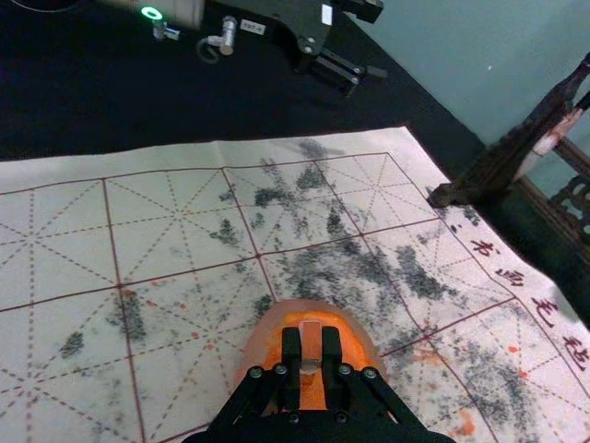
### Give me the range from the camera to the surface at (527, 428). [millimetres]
238 millimeters

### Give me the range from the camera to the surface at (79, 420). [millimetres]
189 millimeters

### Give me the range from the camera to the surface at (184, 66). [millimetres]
426 millimeters

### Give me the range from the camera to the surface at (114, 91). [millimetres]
365 millimeters

